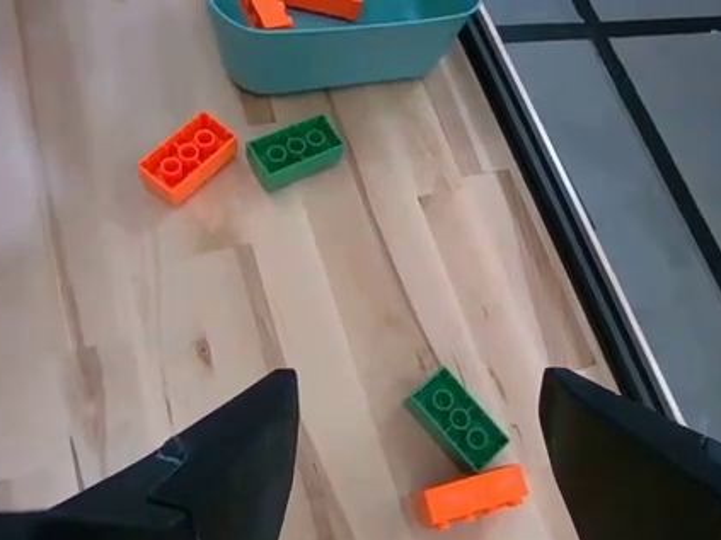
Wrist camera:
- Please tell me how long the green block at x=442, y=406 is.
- Somewhere around 2.4 in.
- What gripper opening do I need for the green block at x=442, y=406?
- It's about 1.4 in across.
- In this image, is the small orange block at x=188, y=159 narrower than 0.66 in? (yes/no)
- No
